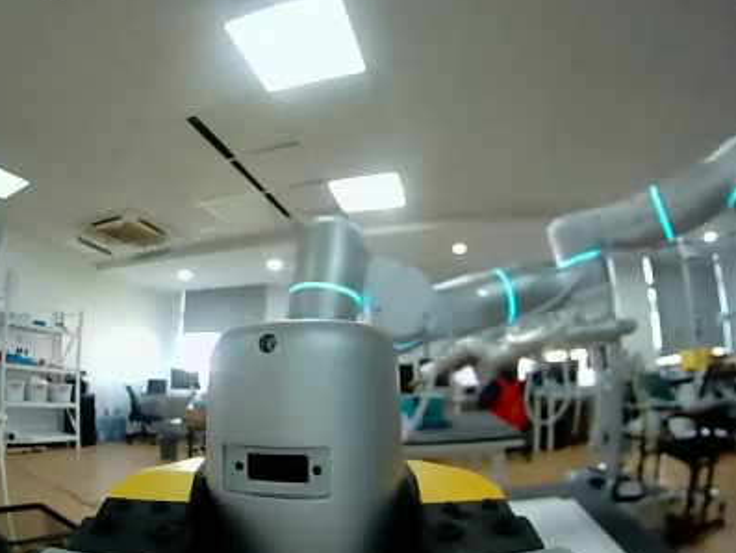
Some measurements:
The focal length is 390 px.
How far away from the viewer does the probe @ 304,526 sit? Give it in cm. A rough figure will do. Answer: roughly 7 centimetres
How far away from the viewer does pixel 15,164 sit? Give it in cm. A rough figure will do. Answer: roughly 220 centimetres
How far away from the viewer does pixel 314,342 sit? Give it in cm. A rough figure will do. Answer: roughly 9 centimetres
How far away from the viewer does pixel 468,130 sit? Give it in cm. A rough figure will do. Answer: roughly 266 centimetres
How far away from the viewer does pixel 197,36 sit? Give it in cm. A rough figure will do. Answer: roughly 164 centimetres
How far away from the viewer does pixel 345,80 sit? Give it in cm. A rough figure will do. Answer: roughly 214 centimetres
